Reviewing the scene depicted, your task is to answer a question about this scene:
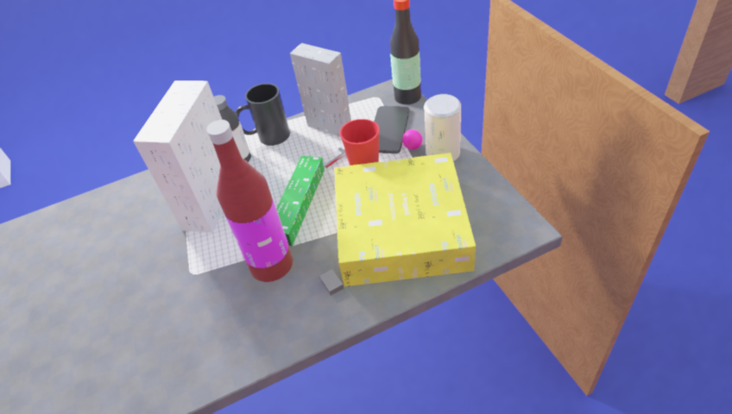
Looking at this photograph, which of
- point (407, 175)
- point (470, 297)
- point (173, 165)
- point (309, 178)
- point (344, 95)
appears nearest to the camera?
point (173, 165)

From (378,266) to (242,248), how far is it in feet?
0.711

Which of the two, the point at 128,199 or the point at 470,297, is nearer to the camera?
the point at 128,199

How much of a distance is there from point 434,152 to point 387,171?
0.123 metres

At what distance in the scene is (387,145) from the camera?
110.9cm

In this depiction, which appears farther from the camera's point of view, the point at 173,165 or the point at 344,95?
the point at 344,95

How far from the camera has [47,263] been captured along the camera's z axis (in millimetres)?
1003

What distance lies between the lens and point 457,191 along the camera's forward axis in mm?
925

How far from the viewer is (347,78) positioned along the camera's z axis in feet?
9.269

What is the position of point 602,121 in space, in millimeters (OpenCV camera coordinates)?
(463, -168, 1080)

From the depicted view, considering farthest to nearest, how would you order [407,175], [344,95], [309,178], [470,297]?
[470,297]
[344,95]
[309,178]
[407,175]

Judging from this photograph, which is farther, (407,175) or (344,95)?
(344,95)

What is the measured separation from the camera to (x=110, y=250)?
3.307 feet

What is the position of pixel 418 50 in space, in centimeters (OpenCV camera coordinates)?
(10.7, -32.0, 112.6)

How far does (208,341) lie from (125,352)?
131 millimetres

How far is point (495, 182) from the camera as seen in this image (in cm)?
101.9

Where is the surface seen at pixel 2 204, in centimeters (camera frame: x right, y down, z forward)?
(-161.7, -1.0, 244.7)

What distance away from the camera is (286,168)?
43.59 inches

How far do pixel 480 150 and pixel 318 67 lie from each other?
4.685 ft

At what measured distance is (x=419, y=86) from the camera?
1.192 m

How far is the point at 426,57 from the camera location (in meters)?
2.875

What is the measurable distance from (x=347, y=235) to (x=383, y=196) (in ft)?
0.330

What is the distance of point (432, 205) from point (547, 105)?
1.595ft
